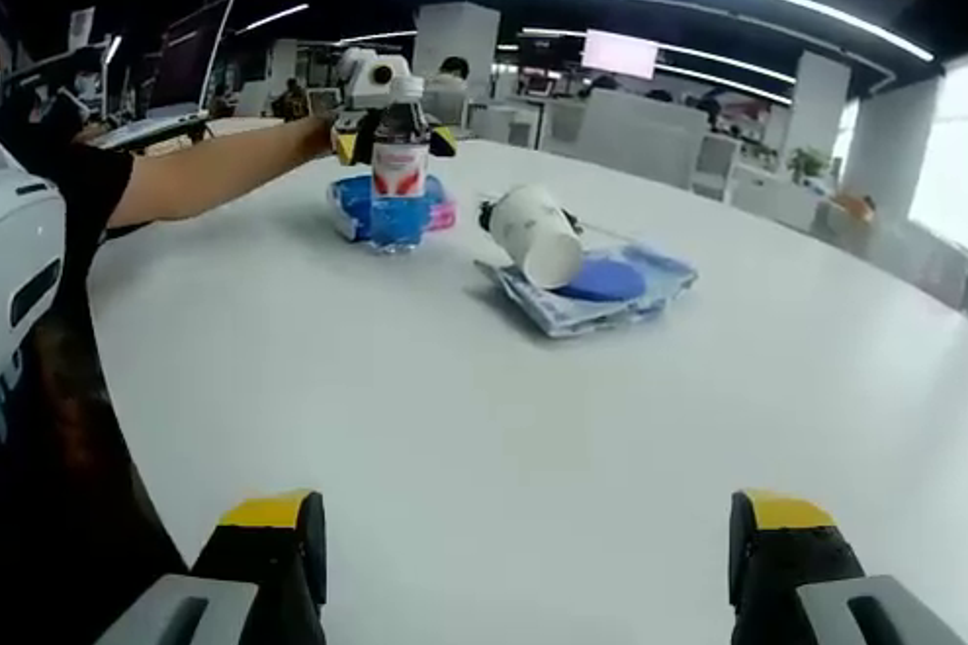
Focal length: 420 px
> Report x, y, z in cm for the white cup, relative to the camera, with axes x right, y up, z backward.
(1.6, 7.2, -33.6)
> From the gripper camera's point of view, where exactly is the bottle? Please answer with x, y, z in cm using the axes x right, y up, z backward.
(-11.0, 17.0, -37.3)
